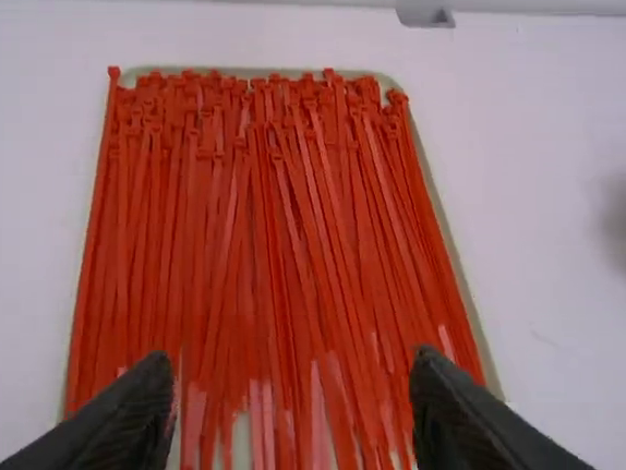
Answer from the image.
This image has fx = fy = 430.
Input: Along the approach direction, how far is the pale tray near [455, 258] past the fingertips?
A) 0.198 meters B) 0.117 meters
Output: A) 0.198 meters
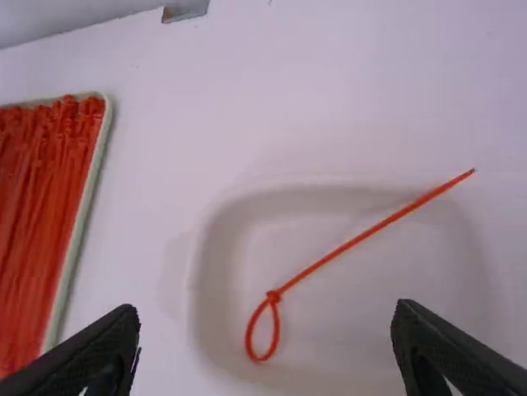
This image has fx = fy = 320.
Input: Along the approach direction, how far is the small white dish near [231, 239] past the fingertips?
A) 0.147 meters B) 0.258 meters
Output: A) 0.147 meters
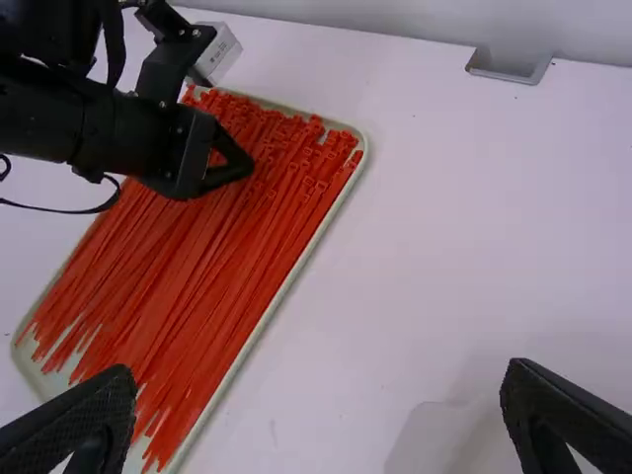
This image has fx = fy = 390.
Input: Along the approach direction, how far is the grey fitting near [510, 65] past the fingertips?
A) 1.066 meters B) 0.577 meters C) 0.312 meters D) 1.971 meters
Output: C) 0.312 meters
